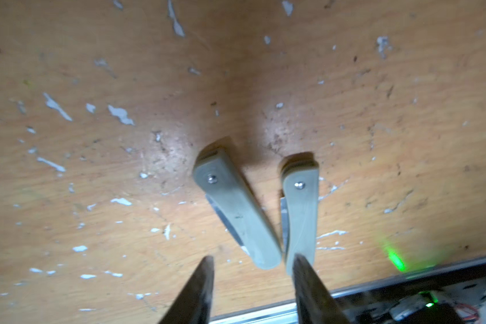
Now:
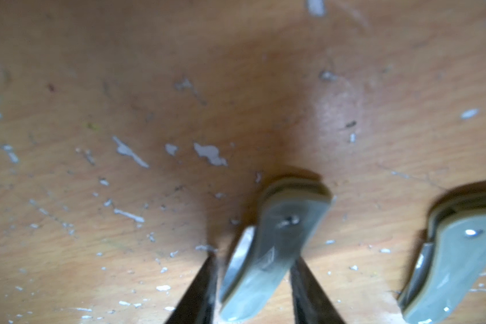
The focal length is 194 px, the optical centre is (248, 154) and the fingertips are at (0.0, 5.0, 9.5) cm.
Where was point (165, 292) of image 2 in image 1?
[82, 254]
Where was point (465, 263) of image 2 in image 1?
[304, 210]
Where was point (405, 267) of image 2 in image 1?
[279, 224]
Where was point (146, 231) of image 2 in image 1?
[66, 181]
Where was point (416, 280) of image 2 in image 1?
[286, 231]
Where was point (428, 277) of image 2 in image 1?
[290, 226]
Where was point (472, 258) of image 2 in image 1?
[306, 206]
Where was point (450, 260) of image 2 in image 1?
[295, 208]
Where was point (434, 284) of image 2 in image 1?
[293, 231]
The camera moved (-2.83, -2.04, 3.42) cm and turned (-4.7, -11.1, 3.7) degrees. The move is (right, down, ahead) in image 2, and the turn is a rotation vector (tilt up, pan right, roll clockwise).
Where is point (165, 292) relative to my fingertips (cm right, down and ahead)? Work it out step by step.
In image 1: (82, 254)
Lens distortion: small
Corrected for the turn = (82, 254) rotated by (4.7, 11.1, -3.7) degrees = (148, 232)
Disparity in y = 232 - 292 = -60 px
Pixels from centre = 232 - 154 = 78 px
Depth = (focal length * move down - pixels from centre * move ahead) / disparity = (194 * (-2.04) - 78 * 3.42) / (-60) = (-395.76 - 266.76) / (-60) = -662.52 / (-60) = 11.0 cm
Right of the camera ~ -4.7 cm
Down from the camera ~ 7.3 cm
From the fingertips = (right, down, depth) - fingertips = (-4.7, 7.3, 11.0) - (0.0, 5.0, 9.5) = (-4.7, 2.3, 1.5) cm
Between the fingers? no
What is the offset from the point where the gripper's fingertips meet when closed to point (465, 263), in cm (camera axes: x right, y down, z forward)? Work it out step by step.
In image 1: (304, 210)
Lens distortion: small
Corrected for the turn = (304, 210) rotated by (4.7, 11.1, -3.7) degrees = (349, 192)
Disparity in x = 349 - 465 = -116 px
Pixels from centre = 349 - 248 = 101 px
Depth = (focal length * move right - pixels from centre * move ahead) / disparity = (194 * (-2.83) - 101 * 3.42) / (-116) = (-549.02 - 345.42) / (-116) = -894.44 / (-116) = 7.7 cm
Right of the camera ~ 8.7 cm
Down from the camera ~ 4.1 cm
From the fingertips = (right, down, depth) - fingertips = (8.7, 4.1, 7.7) - (0.0, 5.0, 9.5) = (8.7, -0.9, -1.8) cm
Between the fingers? no
